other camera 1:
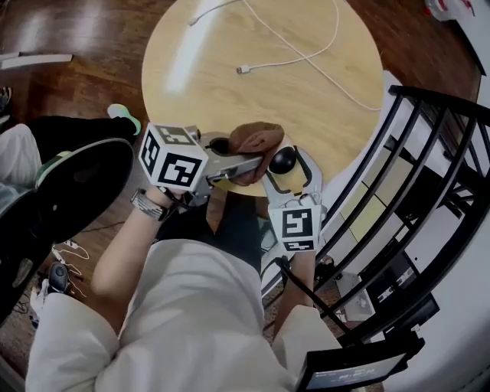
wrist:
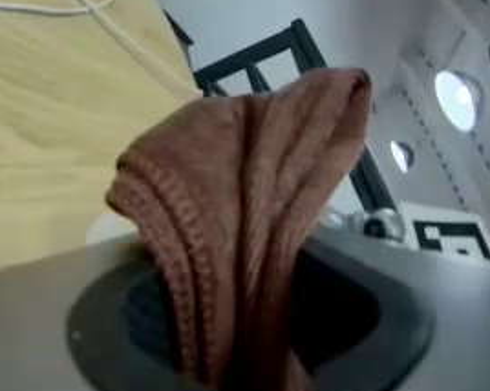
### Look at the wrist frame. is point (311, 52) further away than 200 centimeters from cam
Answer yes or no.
no

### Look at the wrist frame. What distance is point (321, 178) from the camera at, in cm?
8.2 centimeters

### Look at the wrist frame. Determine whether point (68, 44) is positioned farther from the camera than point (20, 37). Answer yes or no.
yes

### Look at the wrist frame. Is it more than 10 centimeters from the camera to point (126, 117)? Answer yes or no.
yes

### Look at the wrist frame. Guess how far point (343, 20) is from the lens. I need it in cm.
244.2 centimeters

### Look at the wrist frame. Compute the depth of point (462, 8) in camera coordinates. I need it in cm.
175.1 centimeters

